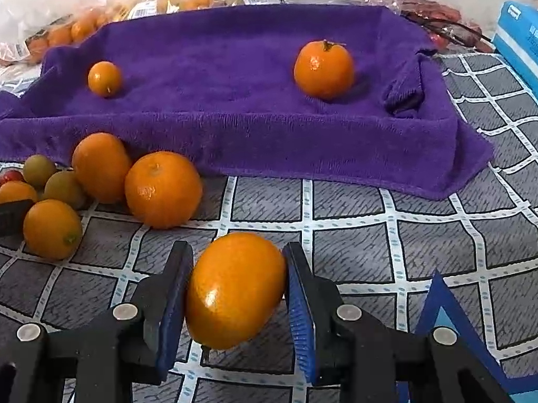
Suppose the image is cut down the middle and the two halves trade places. Would the small orange fruit @ [105, 78] then sit in the left-hand half?
A: no
B: yes
=> A
To push the small orange fruit @ [105, 78] toward the rounder mandarin @ [323, 69], which side of the small orange fruit @ [105, 78] does my hand go on, right or left, from the camera's view?
A: left
B: right
=> A
